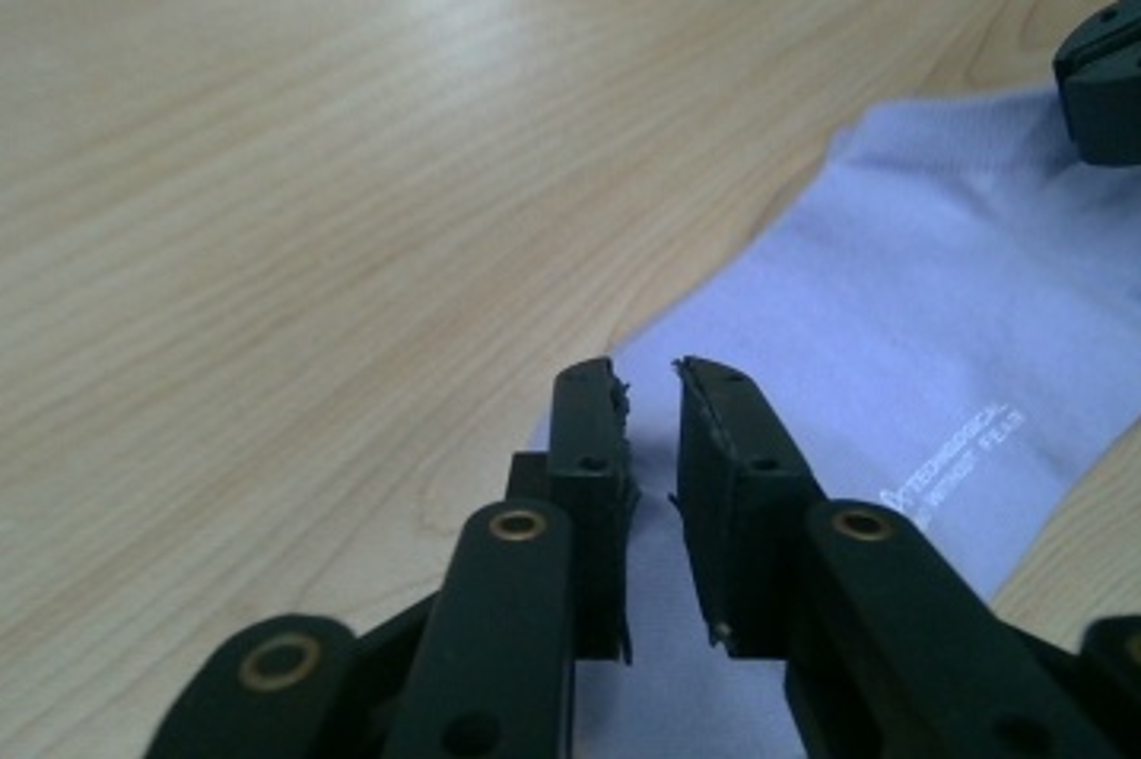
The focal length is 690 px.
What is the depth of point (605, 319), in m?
0.158
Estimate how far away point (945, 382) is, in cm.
15.4
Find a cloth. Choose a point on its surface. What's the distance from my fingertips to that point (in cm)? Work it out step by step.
Where the fingertips would meet: pixel (634, 424), depth ≈ 11.4 cm
Cloth: pixel (990, 290), depth ≈ 16.5 cm
Ahead = object depth - fingertip depth = 16.5 - 11.4 = 5.1 cm
Right of the fingertips ≈ 9.0 cm
Down from the fingertips ≈ -2.9 cm
Total distance = sqrt(ahead^2 + right^2 + down^2) = sqrt(5.1^2 + 9.0^2 + (-2.9)^2) = 10.7 cm
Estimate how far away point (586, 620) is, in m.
0.077
